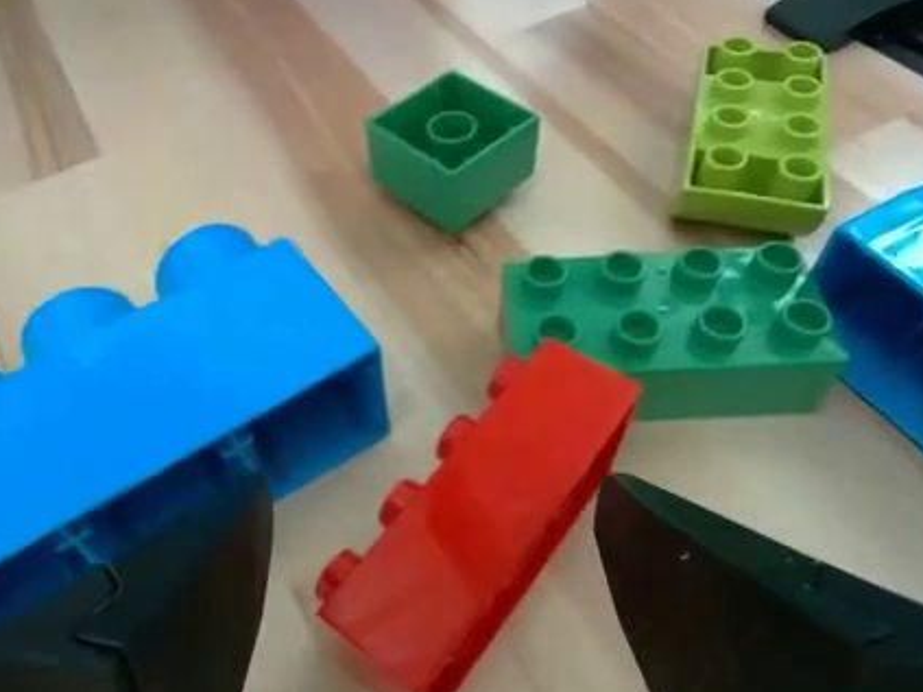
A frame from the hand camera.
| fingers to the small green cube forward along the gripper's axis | 9.5 cm |
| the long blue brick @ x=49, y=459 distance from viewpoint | 12.4 cm |
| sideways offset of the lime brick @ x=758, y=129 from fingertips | Right by 8.5 cm |
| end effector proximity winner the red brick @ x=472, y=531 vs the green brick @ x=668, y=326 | The red brick |
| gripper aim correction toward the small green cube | Right by 0.9 cm and up by 5.1 cm |
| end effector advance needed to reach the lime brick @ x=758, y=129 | 9.2 cm |
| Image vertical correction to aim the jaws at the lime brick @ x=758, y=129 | Up |
